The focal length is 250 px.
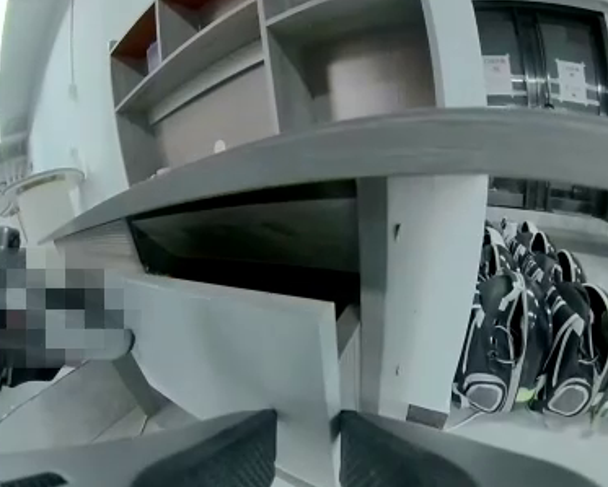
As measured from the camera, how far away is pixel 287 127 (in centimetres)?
42.8

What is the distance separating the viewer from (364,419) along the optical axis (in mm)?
81

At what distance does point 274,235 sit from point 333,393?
3.29 inches

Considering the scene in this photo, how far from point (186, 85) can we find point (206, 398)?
2.639 feet

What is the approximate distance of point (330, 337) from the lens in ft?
0.282

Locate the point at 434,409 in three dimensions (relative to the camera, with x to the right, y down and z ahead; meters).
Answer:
(0.363, 0.445, 0.524)

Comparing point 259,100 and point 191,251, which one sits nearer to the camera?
point 191,251

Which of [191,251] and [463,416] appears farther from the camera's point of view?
[463,416]

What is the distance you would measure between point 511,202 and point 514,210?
0.436ft

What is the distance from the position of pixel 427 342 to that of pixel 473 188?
345 millimetres

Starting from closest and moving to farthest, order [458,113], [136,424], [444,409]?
[458,113] < [444,409] < [136,424]

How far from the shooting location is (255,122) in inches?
23.05

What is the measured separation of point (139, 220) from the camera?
19.1 cm

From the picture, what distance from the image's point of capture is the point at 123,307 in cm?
14.5

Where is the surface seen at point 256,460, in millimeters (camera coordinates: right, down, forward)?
(-21, 88, 76)

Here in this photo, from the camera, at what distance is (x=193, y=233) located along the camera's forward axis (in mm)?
170

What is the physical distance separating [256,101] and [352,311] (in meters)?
0.602

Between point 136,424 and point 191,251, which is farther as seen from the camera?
point 136,424

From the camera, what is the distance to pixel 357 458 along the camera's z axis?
0.074m

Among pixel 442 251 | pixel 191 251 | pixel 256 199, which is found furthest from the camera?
pixel 442 251

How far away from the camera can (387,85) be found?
416 millimetres

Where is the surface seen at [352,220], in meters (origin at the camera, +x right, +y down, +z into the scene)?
(0.020, -0.010, 0.102)

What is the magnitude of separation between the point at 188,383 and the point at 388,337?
0.117 meters
